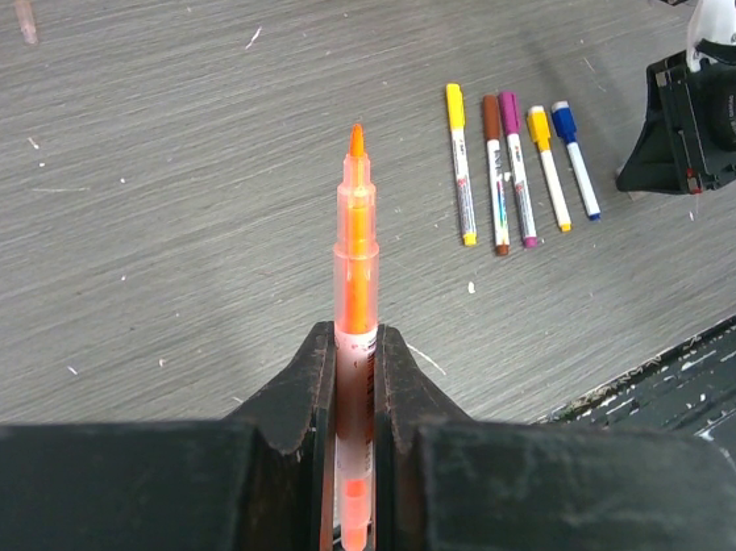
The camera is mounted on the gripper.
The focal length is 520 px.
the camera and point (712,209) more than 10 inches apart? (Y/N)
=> Y.
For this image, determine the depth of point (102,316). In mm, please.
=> Maybe 349 millimetres.
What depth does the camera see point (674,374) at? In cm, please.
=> It's about 43.9 centimetres away.
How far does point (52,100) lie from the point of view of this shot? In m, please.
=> Its depth is about 0.372 metres.
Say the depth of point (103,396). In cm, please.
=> Roughly 33.9 centimetres.
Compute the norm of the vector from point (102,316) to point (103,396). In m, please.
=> The distance is about 0.054 metres.
